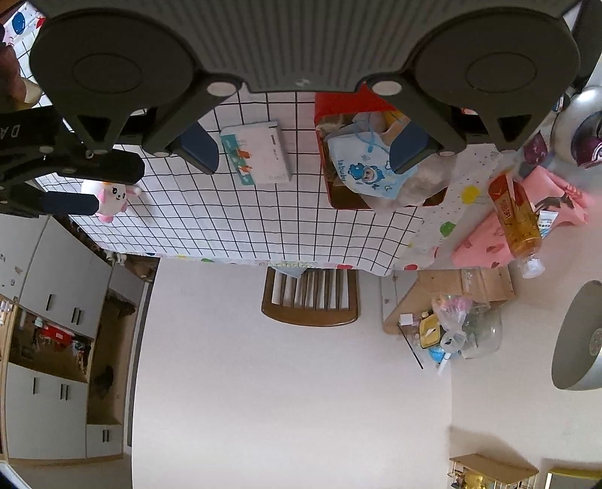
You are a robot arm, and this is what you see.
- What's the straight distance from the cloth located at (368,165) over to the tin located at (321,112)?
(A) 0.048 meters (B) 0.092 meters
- B
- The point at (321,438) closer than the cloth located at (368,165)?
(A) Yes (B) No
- B
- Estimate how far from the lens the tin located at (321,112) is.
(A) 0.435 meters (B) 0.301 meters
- B
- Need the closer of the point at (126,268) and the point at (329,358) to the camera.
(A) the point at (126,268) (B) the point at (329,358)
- B
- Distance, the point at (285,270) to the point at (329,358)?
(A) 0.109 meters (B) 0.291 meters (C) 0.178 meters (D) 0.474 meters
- D
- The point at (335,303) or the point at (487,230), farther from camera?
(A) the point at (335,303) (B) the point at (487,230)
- A
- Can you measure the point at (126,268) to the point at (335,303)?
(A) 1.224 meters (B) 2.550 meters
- B
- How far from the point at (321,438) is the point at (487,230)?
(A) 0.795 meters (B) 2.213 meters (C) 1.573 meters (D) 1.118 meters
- D
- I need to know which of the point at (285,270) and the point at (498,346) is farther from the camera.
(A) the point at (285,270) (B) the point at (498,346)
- A
